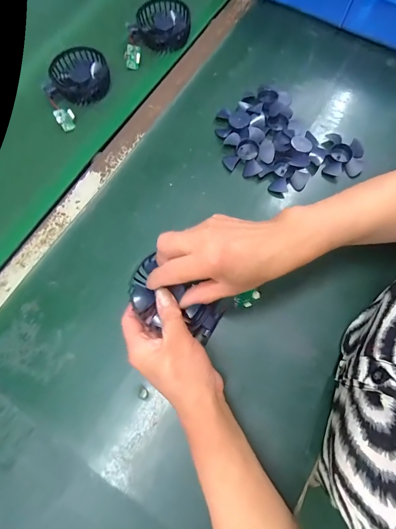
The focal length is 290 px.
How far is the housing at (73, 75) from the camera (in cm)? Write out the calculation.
Edges: (48, 75), (110, 75)
Actual span ≈ 10.0 cm
Span in pixels = 110 - 48 = 62 px
Depth = focal length × actual span / span in pixels = 290 × 10.0 / 62 = 46.8 cm
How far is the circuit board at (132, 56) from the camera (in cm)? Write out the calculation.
Edges: (133, 44), (130, 70)
Actual span ≈ 4.3 cm
Span in pixels = √((133 - 130)² + (70 - 44)²) = 26 px
Depth = focal length × actual span / span in pixels = 290 × 4.3 / 26 = 48.0 cm
